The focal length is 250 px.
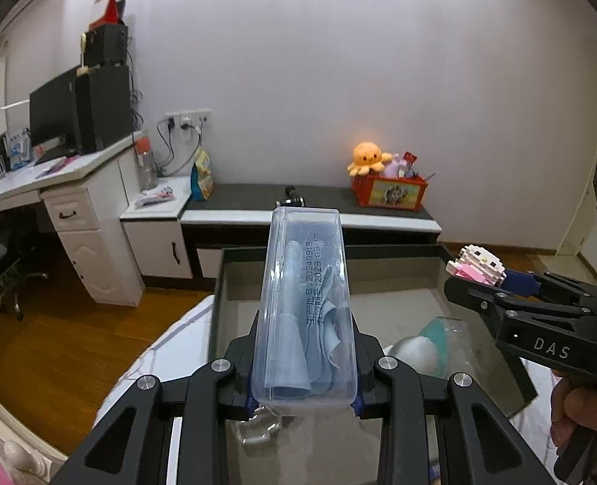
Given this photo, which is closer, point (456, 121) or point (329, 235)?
point (329, 235)

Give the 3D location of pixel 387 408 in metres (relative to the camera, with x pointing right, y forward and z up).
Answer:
(0.027, 0.061, -0.050)

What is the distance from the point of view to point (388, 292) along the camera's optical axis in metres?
0.300

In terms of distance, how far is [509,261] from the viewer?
1.606 meters

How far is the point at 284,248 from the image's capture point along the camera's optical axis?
10.9 cm

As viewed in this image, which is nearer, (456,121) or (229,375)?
(229,375)

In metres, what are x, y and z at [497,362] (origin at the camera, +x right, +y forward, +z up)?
(0.209, 0.180, -0.124)

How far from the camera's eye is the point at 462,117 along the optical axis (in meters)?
1.091

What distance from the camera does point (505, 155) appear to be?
1210 mm

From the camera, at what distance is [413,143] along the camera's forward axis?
3.934 ft

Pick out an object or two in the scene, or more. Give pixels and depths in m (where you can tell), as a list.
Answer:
- monitor [52,108]
- clear plastic case [304,305]
- patterned cover [171,343]: 0.221 m

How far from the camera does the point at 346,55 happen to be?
92.9 centimetres

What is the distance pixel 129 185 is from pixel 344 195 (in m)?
1.048

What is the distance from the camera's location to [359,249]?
0.937 feet

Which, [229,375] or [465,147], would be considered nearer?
[229,375]

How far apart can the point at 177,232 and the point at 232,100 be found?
0.654 metres

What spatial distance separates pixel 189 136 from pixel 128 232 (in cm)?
54.5

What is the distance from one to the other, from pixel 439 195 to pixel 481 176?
0.370 metres
